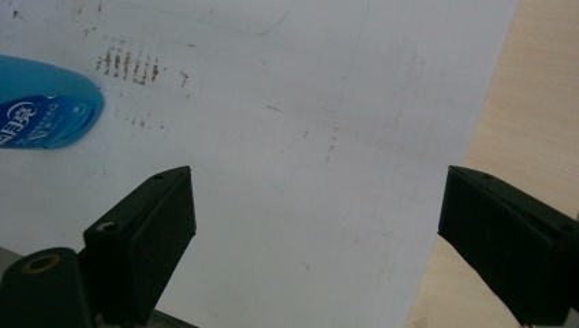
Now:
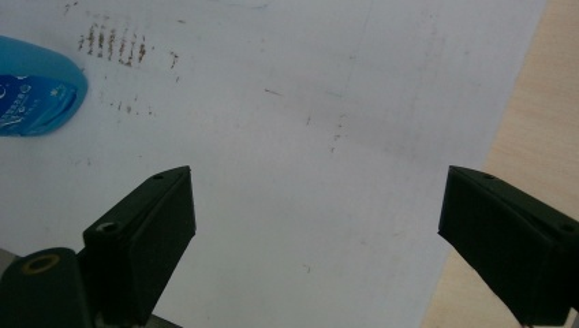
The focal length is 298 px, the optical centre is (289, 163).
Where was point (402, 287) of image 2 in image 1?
[391, 282]
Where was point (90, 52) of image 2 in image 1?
[107, 72]
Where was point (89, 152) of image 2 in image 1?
[104, 163]
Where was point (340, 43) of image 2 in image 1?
[333, 65]
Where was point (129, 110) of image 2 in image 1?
[142, 124]
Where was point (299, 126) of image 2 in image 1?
[298, 138]
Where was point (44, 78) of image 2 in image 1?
[69, 97]
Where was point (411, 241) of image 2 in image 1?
[399, 240]
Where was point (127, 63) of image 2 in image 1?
[141, 82]
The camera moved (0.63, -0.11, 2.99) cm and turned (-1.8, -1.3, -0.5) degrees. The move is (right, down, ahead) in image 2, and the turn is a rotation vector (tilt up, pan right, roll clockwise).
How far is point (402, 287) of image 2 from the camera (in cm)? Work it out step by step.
Same point in image 1: (391, 282)
Lens distortion: small
Without the rotation = (391, 282) rotated by (1.8, 1.3, 0.5) degrees = (396, 273)
Disparity in y = 273 − 287 = -14 px
Pixels from centre = 273 − 163 = 110 px
Depth = (focal length × move down − pixels from centre × move ahead) / disparity = (298 × (-0.11) − 110 × 2.99) / (-14) = (-32.78 − 328.9) / (-14) = -361.68 / (-14) = 25.8 cm
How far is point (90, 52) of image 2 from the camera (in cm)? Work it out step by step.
Same point in image 1: (107, 72)
Lens distortion: small
Without the rotation = (107, 72) rotated by (1.8, 1.3, 0.5) degrees = (115, 61)
Disparity in x = 115 − 90 = 25 px
Pixels from centre = 115 − 289 = -174 px
Depth = (focal length × move right − pixels from centre × move ahead) / disparity = (298 × 0.63 − (-174) × 2.99) / 25 = (187.74 − (-520.26)) / 25 = 708 / 25 = 28.3 cm
